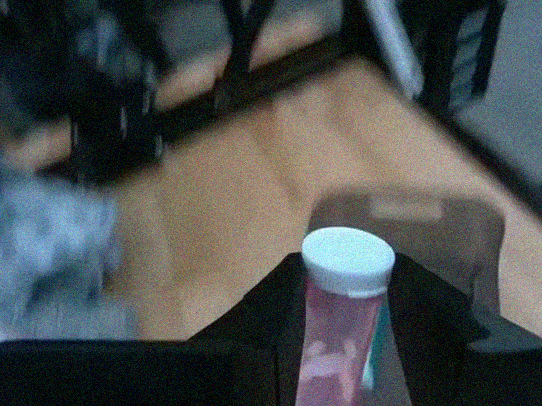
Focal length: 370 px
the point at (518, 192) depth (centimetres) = 33.2
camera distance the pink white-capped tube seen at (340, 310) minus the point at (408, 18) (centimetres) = -40.3
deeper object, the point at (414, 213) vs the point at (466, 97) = point at (466, 97)
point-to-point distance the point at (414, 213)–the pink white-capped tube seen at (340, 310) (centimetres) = 21.3
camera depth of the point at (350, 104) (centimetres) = 47.3
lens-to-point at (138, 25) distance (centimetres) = 83.9
